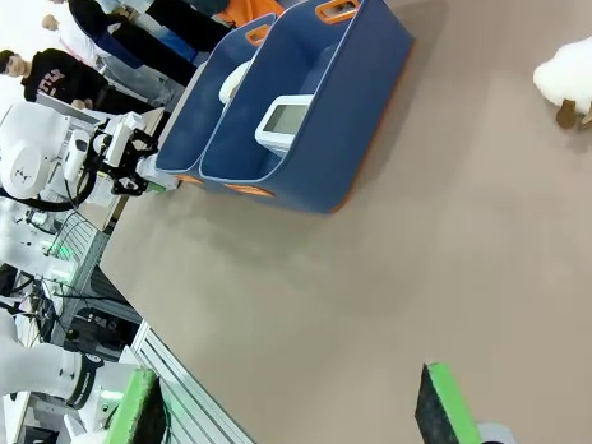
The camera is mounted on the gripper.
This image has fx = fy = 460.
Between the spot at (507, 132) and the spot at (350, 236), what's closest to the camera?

the spot at (507, 132)

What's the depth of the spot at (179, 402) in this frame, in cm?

58.7 centimetres

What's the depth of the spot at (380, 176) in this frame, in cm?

46.7 centimetres

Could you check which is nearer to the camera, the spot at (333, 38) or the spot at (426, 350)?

the spot at (426, 350)

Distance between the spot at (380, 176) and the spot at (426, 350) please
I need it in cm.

19.6 centimetres

